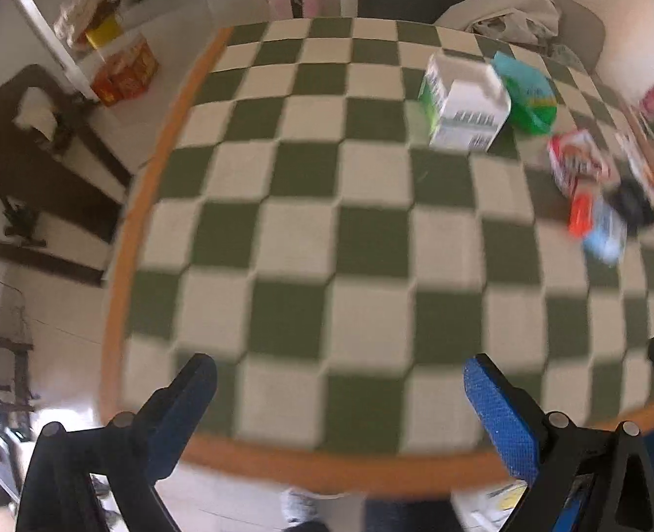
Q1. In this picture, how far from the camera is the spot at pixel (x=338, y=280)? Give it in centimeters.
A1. about 29.6 centimeters

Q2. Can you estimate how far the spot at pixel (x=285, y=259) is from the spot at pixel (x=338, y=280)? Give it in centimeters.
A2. about 5.9 centimeters

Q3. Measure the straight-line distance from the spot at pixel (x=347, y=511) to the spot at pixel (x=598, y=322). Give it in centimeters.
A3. about 97.3 centimeters

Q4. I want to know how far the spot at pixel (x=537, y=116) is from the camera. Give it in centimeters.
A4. about 31.1 centimeters

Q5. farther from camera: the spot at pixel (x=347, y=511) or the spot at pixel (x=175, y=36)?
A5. the spot at pixel (x=175, y=36)

